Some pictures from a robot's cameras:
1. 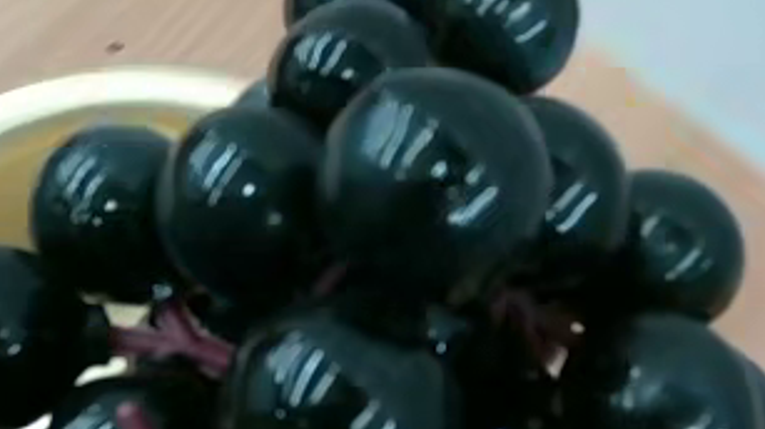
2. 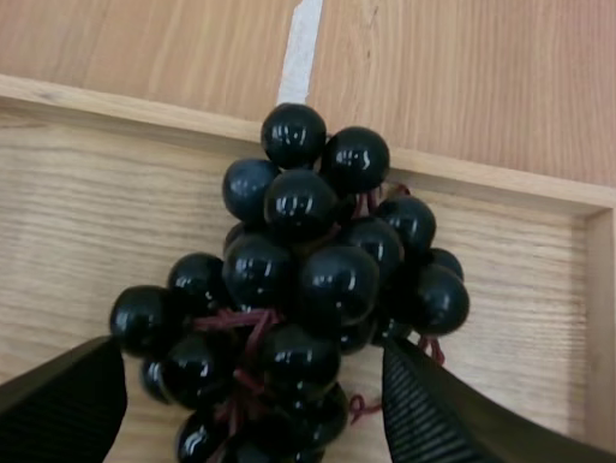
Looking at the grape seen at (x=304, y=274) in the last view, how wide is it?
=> I'd put it at 2.0 centimetres.
